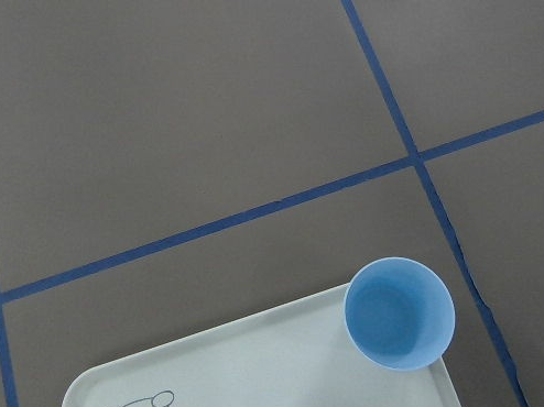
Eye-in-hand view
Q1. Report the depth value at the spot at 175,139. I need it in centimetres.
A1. about 49.0 centimetres

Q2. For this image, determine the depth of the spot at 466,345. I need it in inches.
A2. about 16.8 inches

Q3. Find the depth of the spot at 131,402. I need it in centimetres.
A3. about 43.0 centimetres

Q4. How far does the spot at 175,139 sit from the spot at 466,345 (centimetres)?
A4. about 31.7 centimetres

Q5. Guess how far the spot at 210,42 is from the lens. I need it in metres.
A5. about 0.516 metres

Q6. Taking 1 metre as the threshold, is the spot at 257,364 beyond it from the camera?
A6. no

